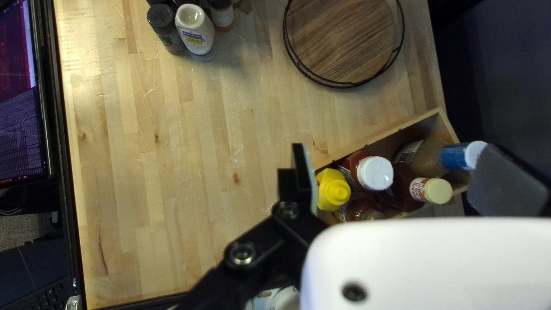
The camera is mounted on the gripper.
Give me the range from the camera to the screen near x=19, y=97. 58.1 centimeters.
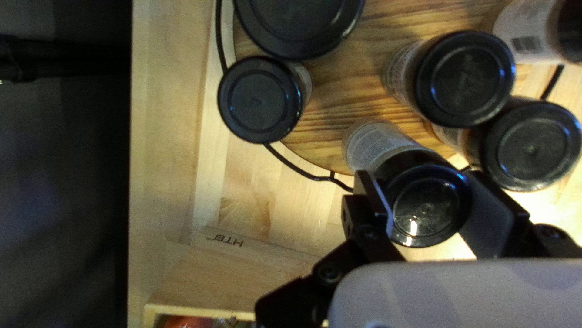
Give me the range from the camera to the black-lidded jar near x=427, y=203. 14.5 centimeters.
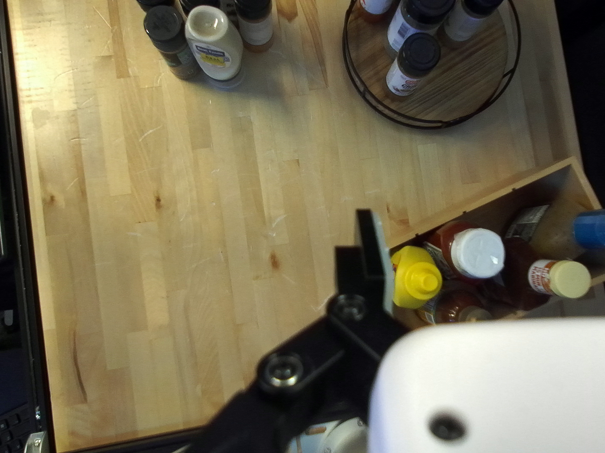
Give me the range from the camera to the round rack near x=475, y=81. 59.3 centimeters.
